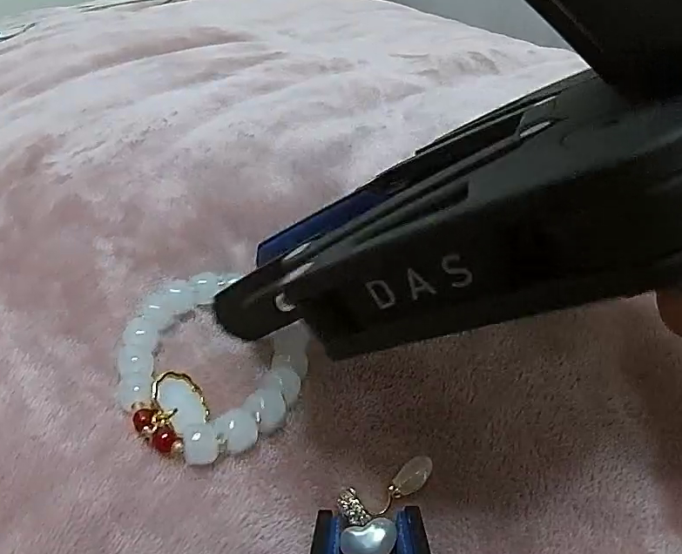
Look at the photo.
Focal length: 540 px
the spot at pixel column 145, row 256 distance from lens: 168 millimeters.
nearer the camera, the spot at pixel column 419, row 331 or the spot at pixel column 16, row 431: The spot at pixel column 419, row 331.
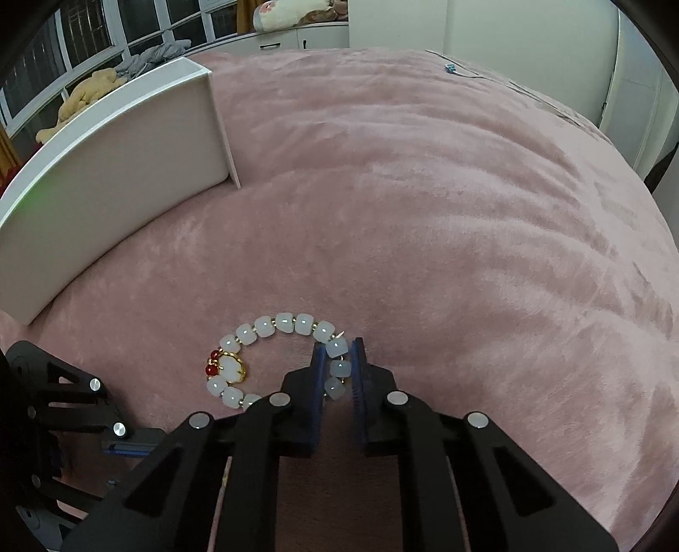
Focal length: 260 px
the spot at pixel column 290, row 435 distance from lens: 65 millimeters.
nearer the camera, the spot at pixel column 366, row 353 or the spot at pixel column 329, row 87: The spot at pixel column 366, row 353.
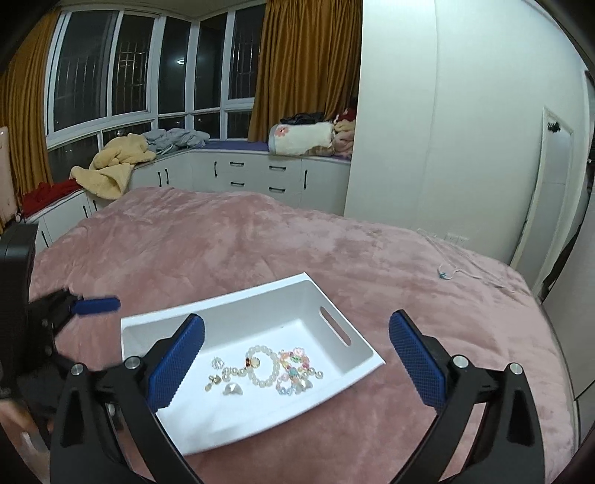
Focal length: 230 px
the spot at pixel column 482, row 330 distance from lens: 342 millimeters.
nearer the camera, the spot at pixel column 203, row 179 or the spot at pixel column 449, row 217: The spot at pixel column 449, row 217.
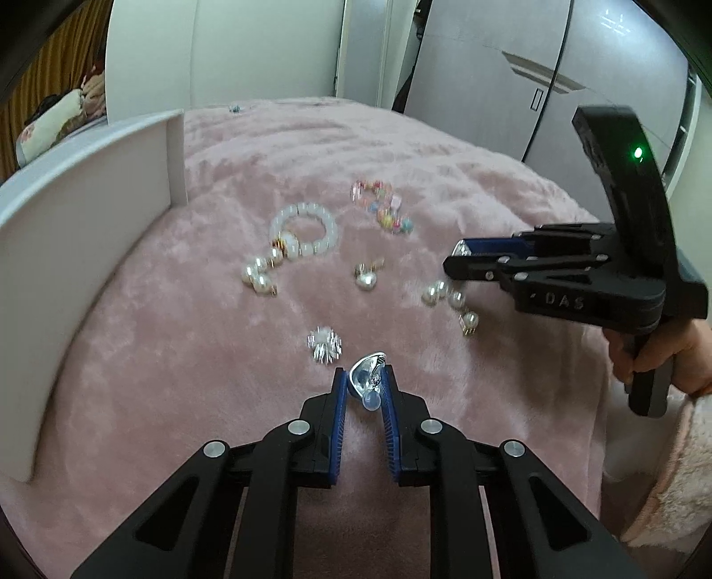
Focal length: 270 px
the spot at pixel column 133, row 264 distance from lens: 151 millimeters.
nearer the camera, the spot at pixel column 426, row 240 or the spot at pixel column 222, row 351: The spot at pixel column 222, row 351.
